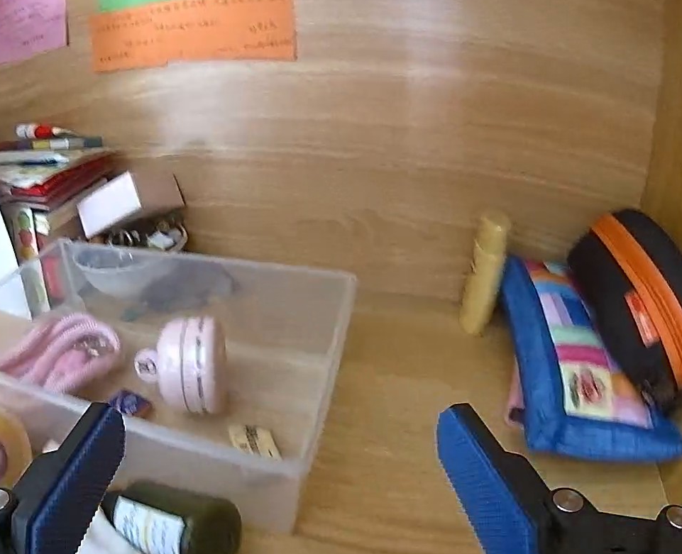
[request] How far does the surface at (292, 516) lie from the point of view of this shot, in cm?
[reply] ~19.0 cm
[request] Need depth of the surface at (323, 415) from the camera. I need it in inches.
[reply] ~7.5 in
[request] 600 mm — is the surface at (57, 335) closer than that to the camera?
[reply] yes
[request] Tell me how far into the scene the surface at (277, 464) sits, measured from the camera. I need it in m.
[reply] ~0.163 m
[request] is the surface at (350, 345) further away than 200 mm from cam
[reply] yes
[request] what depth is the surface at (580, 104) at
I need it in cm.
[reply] ~30.4 cm
